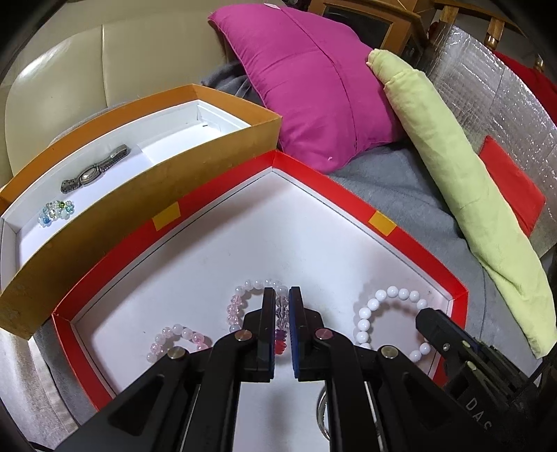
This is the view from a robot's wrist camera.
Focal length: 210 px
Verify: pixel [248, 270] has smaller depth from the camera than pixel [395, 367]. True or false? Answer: False
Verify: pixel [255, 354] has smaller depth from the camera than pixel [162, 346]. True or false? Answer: True
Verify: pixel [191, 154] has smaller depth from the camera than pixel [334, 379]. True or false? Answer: False
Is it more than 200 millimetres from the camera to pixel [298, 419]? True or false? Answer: False
